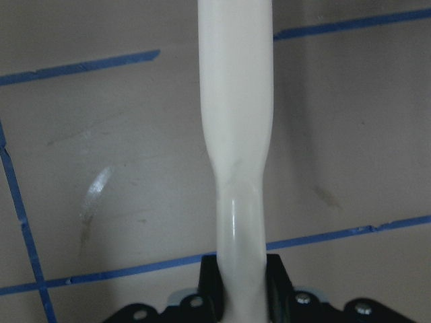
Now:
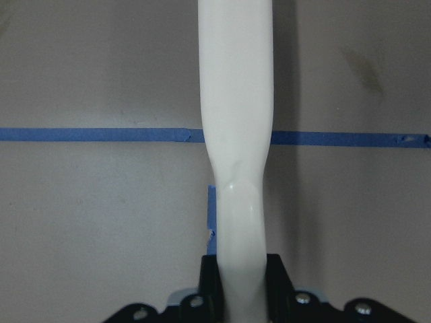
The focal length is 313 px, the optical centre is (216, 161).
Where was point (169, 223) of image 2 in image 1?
hidden
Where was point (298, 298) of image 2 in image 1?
on the gripper
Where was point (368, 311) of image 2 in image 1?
on the gripper
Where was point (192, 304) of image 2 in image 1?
on the gripper
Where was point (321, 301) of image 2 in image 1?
on the gripper
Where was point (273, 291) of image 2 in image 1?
on the gripper
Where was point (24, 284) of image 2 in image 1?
out of view
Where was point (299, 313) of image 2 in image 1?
on the gripper
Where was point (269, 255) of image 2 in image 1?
on the gripper
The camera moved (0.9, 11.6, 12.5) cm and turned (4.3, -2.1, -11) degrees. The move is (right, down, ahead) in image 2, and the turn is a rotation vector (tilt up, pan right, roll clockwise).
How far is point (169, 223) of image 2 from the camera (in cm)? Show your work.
In image 1: hidden, so can't triangulate
Estimated depth ≈ 23.5 cm
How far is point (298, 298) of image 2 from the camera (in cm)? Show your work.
In image 1: it moves with the camera, so can't triangulate
Estimated depth ≈ 11.3 cm
